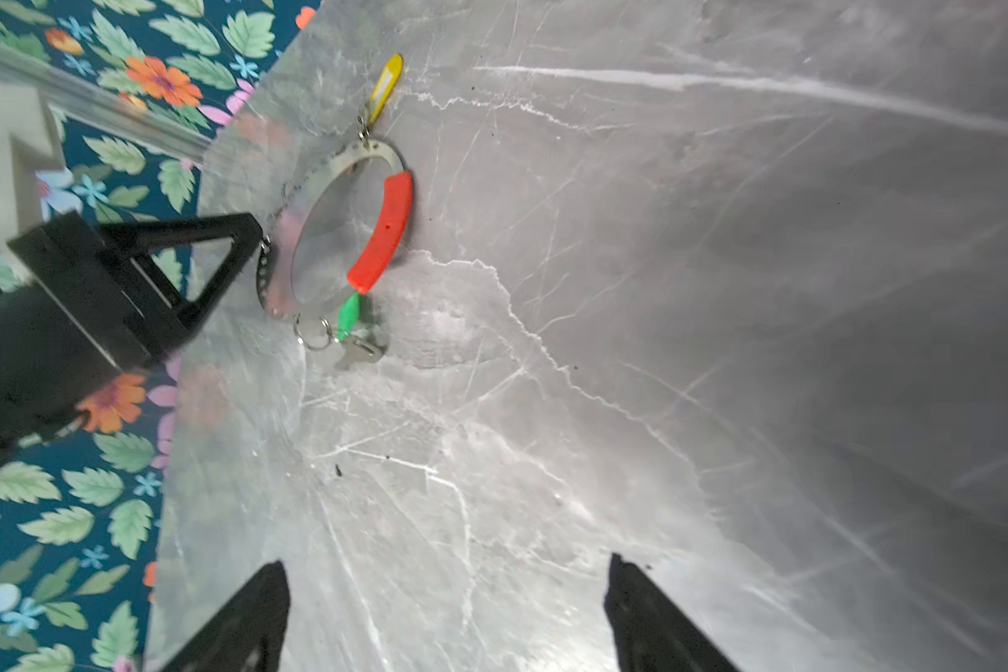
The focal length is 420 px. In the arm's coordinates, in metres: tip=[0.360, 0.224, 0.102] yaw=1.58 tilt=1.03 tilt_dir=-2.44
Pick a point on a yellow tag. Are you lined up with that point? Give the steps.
Yellow tag: pixel (382, 91)
Going straight down, the gripper lands at: (614, 535)
Error right in the image ~ -0.133 m
Error up in the image ~ 0.264 m
Image right, in the arm's axes = (cos(yaw), sin(yaw)) = (cos(1.58), sin(1.58)) = (-0.009, 1.000)
Image up, in the arm's axes = (-sin(yaw), cos(yaw)) = (-1.000, -0.009)
Move = error right * image right + error up * image up = -0.133 * (-0.009, 1.000) + 0.264 * (-1.000, -0.009) = (-0.263, -0.135) m
New position = tip + move = (0.360, 0.224) + (-0.263, -0.135) = (0.097, 0.089) m
Distance to move = sqrt((-0.263)**2 + (-0.135)**2) = 0.296 m
Lined up (within 0.02 m)? 0.296 >= 0.02, so no
